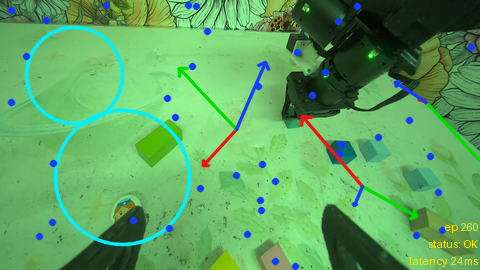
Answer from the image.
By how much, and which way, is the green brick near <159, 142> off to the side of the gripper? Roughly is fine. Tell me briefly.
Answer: Around 11 cm left.
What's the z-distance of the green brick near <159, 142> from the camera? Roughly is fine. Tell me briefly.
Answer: 26 cm.
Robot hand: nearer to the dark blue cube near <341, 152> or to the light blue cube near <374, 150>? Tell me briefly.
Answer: The dark blue cube sits closer.
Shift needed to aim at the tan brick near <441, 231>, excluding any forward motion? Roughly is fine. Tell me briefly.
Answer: Move 30 cm right and 17 cm down to align with the tan brick near <441, 231>.
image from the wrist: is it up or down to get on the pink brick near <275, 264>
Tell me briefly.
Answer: The gripper should go down.
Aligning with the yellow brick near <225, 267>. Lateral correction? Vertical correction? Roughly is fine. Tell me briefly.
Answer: About 1 cm left and 15 cm down.
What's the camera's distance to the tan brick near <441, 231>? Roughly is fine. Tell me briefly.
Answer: Maybe 26 cm.
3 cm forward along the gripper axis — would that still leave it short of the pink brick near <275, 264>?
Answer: Yes
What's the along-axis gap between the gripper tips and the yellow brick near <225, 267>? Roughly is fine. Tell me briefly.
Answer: I'd say 5 cm.
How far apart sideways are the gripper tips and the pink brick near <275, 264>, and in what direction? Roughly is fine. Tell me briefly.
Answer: Close to 5 cm right.
